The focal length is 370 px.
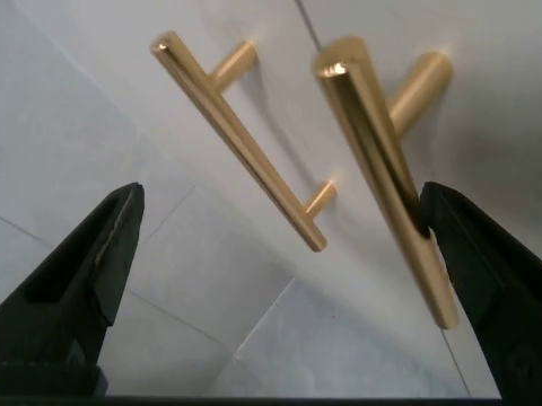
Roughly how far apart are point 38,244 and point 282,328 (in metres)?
0.519

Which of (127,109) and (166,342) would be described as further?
(166,342)

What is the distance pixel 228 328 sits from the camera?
0.811m

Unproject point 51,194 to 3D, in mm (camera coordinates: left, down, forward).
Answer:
(320, -12, 523)

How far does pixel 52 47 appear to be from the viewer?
1.533ft

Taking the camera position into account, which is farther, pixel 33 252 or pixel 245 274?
pixel 245 274

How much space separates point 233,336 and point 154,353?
0.180 m

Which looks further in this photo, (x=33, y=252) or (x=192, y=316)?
(x=192, y=316)

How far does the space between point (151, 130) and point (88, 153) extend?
9.8cm

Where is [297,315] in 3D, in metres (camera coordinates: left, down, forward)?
(-0.058, 0.249, 0.823)

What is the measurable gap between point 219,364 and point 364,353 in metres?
0.324

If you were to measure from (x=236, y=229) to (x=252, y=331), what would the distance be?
27.3cm

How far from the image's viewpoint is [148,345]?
0.706m

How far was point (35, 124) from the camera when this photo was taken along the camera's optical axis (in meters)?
0.483

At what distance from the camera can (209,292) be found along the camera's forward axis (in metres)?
0.749

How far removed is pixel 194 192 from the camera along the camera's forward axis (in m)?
0.656

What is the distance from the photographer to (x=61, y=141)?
19.98 inches

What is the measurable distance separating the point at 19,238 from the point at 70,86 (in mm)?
232

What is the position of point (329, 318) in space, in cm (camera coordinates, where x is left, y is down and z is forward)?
(-12.3, 24.6, 79.0)

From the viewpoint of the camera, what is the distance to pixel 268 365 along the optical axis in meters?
0.795

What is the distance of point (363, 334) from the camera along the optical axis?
0.743 metres
